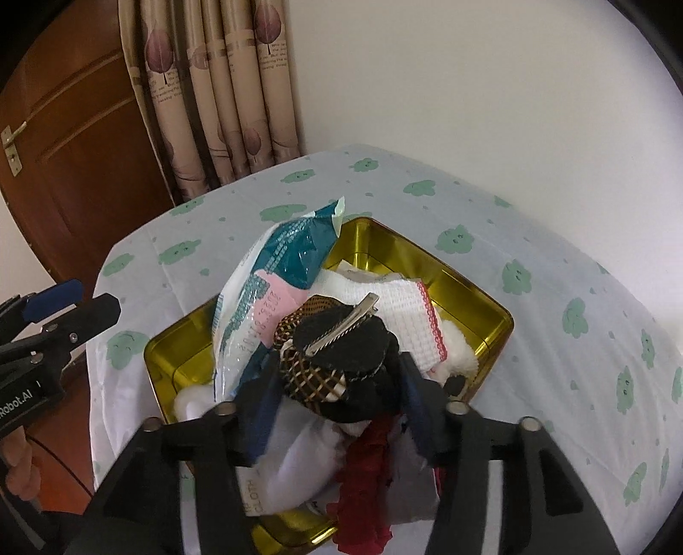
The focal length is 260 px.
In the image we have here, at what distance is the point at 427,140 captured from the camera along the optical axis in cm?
42.4

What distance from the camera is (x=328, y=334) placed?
0.113m

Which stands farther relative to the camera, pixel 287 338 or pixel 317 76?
pixel 317 76

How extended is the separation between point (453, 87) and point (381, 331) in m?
0.443

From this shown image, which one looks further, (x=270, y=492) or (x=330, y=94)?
(x=330, y=94)

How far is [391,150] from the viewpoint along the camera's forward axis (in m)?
0.504

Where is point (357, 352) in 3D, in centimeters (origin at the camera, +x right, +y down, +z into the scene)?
(0.7, 2.6, 10.7)

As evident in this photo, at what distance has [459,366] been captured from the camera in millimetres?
163

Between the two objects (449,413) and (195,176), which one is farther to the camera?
(195,176)

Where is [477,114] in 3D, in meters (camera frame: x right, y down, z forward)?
(0.224, -0.286, 0.315)

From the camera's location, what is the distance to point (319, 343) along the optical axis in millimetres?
110

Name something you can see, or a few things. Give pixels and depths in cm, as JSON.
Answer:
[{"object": "teal-and-white wipes packet", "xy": [299, 248], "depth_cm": 14.8}, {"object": "tin", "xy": [470, 295], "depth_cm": 19.8}, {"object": "metal clip", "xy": [344, 326], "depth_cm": 11.5}]

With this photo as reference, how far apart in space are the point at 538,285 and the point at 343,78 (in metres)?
0.575

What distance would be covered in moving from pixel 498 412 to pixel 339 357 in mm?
161

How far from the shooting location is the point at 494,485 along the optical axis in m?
0.129

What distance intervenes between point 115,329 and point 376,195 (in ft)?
1.305

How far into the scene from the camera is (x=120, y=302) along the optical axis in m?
0.242

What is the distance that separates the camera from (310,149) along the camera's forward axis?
723 millimetres
